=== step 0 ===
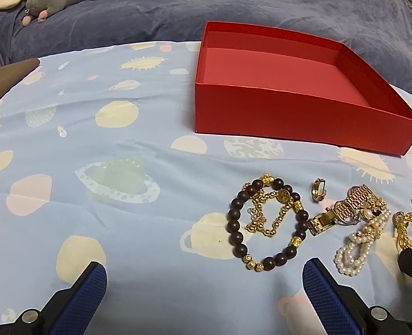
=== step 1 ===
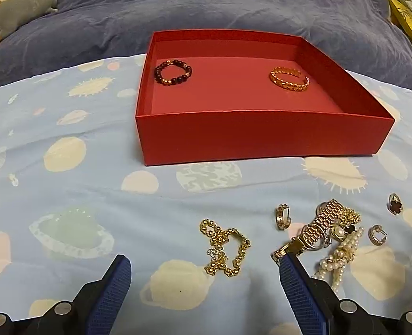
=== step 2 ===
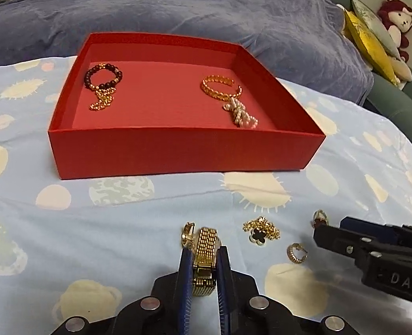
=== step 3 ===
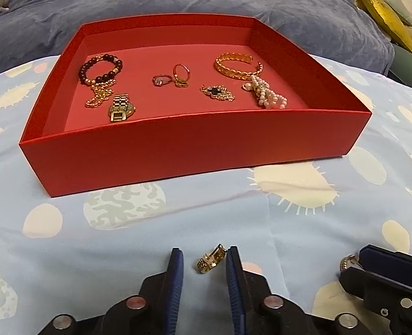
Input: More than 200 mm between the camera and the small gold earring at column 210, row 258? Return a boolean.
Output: False
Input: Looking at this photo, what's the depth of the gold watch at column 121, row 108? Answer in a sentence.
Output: The depth at the gold watch at column 121, row 108 is 190 mm.
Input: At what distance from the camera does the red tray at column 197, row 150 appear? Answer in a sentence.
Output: The red tray at column 197, row 150 lies at roughly 146 mm from the camera.
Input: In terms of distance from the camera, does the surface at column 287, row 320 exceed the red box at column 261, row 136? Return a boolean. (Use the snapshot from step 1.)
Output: False
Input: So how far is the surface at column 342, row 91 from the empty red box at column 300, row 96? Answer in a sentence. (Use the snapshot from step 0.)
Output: Between the surface at column 342, row 91 and the empty red box at column 300, row 96, the distance is 181 mm.
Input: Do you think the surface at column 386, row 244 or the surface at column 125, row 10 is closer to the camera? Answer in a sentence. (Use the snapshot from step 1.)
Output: Of the surface at column 386, row 244 and the surface at column 125, row 10, the shallower in depth is the surface at column 386, row 244.
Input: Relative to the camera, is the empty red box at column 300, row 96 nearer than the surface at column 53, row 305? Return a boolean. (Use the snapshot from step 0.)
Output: False
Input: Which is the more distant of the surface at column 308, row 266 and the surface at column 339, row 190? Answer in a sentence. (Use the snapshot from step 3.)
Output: Of the surface at column 308, row 266 and the surface at column 339, row 190, the one farther from the camera is the surface at column 339, row 190.
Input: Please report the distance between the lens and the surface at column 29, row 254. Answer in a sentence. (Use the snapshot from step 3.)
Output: Along the camera's viewing axis, the surface at column 29, row 254 is 109 mm out.
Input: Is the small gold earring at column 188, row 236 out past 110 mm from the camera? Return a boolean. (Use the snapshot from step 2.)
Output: True
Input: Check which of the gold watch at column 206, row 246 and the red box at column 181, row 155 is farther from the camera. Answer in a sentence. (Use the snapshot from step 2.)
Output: Depth comparison of the gold watch at column 206, row 246 and the red box at column 181, row 155: the farther is the red box.
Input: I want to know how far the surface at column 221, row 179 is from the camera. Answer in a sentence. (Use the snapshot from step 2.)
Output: The surface at column 221, row 179 appears at a camera distance of 217 mm.
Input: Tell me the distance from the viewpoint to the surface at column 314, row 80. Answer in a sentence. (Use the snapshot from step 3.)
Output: From where the picture was taken, the surface at column 314, row 80 is about 220 mm away.
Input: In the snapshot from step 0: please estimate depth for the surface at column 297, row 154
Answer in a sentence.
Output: The range from the camera to the surface at column 297, row 154 is 205 mm.
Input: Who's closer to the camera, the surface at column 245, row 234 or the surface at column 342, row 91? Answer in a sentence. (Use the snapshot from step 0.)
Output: Looking at the surface at column 245, row 234 and the surface at column 342, row 91, what sits nearer the lens is the surface at column 245, row 234.
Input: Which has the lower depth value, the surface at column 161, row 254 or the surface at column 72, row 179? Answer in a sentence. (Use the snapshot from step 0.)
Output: Out of the surface at column 161, row 254 and the surface at column 72, row 179, closest to the camera is the surface at column 161, row 254.
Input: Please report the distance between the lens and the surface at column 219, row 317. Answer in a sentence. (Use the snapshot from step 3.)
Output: Relative to the camera, the surface at column 219, row 317 sits at a depth of 104 mm.
